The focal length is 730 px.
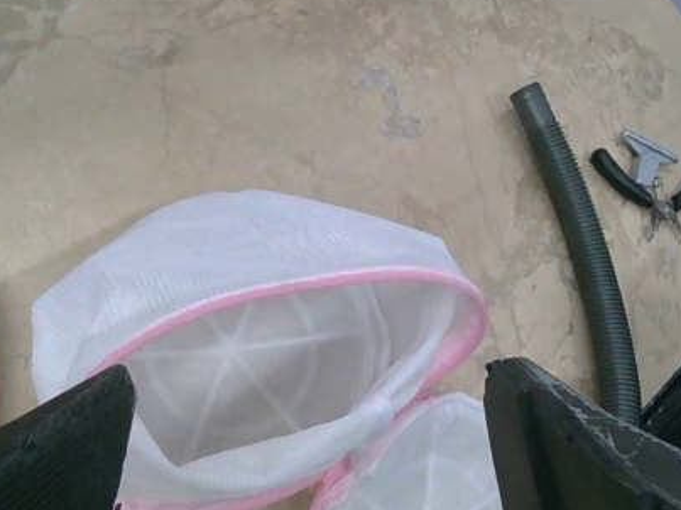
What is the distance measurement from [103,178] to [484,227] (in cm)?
24.0

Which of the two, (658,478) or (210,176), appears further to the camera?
(210,176)

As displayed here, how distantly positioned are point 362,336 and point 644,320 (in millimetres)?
229

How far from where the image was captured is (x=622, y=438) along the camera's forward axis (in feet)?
0.330

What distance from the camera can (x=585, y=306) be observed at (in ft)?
1.568

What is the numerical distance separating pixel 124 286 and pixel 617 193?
39.5cm

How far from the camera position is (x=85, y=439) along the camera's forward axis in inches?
4.77

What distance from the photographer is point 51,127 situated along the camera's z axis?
0.391 metres

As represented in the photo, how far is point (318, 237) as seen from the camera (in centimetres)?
31.2

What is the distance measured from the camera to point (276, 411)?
1.250 ft

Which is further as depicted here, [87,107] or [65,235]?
[87,107]

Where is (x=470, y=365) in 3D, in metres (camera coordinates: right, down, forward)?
(0.079, 0.067, 0.437)

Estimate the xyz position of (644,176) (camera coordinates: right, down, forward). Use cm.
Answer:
(23.2, -6.0, 54.7)

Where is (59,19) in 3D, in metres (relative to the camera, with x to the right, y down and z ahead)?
(-0.160, -0.134, 0.416)

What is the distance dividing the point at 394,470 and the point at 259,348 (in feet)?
0.313

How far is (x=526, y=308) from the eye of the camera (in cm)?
46.9

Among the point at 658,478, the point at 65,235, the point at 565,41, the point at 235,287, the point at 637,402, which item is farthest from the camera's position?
the point at 565,41

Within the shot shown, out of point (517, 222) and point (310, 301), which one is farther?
point (517, 222)

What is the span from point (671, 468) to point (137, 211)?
34.2cm

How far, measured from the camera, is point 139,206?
394 mm

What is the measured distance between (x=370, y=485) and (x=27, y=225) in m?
0.216

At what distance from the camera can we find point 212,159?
421 mm

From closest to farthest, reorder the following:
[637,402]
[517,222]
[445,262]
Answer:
[445,262]
[637,402]
[517,222]
